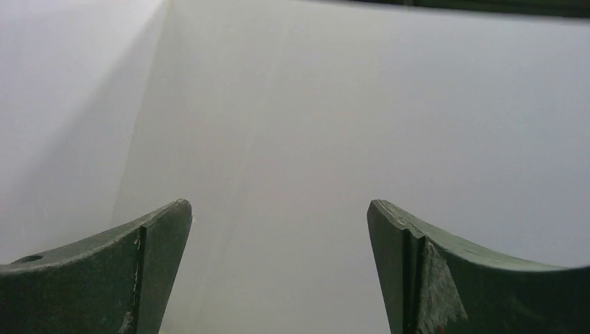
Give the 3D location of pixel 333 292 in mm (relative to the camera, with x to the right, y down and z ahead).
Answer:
(79, 255, 625)

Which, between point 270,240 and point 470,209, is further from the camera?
point 270,240

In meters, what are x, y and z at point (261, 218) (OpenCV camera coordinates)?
(-0.078, 0.112, 0.704)

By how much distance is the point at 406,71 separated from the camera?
60.5cm

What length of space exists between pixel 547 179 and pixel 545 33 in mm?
261

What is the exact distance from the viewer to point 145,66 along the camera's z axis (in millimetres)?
858

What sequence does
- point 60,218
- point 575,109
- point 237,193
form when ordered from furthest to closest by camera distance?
point 60,218
point 237,193
point 575,109

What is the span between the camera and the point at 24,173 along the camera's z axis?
27.22 inches

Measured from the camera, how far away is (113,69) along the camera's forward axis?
78.5 centimetres

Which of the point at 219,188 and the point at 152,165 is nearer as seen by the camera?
the point at 219,188

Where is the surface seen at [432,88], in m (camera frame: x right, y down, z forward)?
(0.267, -0.160, 0.585)

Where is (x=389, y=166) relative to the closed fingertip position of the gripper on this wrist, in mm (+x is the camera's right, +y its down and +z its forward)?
(196, -24, 453)

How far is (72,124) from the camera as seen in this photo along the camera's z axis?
74.5 cm

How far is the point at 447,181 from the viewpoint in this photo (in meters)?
0.561

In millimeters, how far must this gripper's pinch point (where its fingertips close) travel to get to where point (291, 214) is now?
532

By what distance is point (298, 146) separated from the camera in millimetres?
679

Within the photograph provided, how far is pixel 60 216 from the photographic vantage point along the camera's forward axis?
0.791m

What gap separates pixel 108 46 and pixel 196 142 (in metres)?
0.323

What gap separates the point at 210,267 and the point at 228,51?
0.551 metres

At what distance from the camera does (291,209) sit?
67.5cm

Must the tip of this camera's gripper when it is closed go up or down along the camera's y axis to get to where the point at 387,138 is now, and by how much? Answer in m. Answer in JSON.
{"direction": "up", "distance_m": 0.080}

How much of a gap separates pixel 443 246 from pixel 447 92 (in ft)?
1.891

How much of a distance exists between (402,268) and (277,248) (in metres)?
0.602

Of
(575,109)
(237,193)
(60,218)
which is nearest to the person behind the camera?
(575,109)

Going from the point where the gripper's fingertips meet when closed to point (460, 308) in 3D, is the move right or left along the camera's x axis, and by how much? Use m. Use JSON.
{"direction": "right", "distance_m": 0.047}

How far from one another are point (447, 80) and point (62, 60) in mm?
837

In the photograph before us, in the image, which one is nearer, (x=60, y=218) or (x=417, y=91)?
(x=417, y=91)
